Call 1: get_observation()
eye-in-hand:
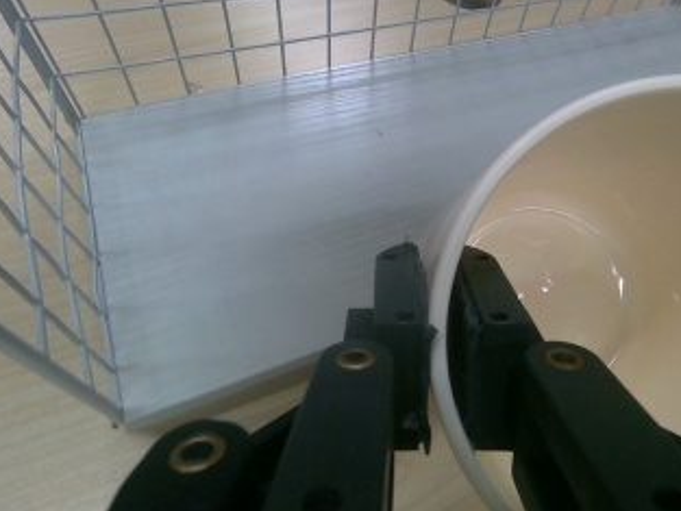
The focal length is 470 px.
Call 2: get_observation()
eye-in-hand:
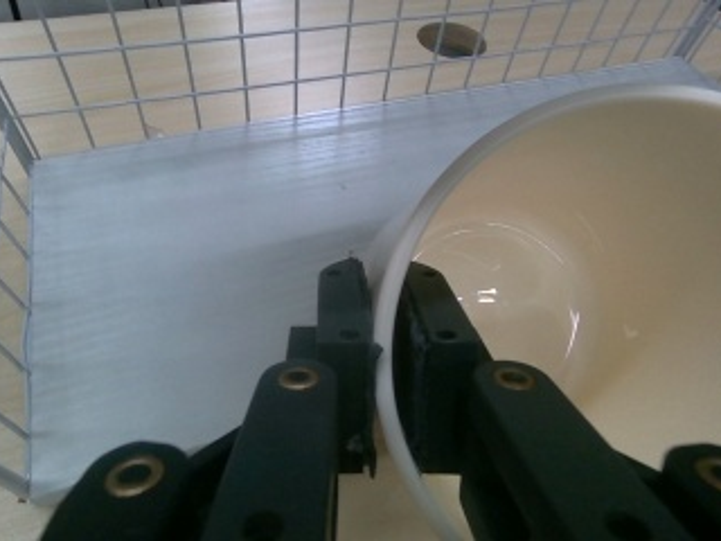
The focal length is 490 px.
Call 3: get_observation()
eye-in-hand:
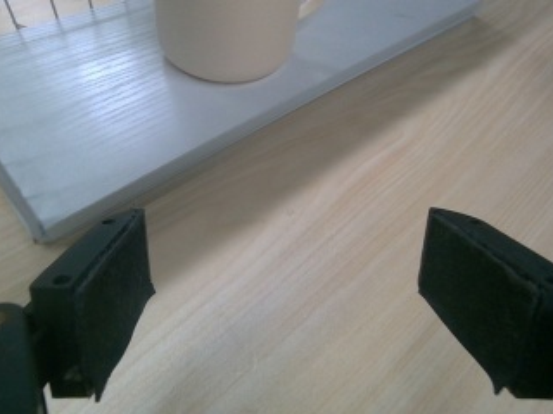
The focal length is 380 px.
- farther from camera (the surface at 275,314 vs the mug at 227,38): mug at 227,38
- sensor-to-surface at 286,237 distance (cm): 18.3
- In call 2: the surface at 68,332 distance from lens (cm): 16.7
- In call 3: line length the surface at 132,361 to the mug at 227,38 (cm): 16.0
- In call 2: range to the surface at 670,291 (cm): 15.5
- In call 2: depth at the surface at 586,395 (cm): 17.5
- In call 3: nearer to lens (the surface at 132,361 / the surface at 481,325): surface at 481,325
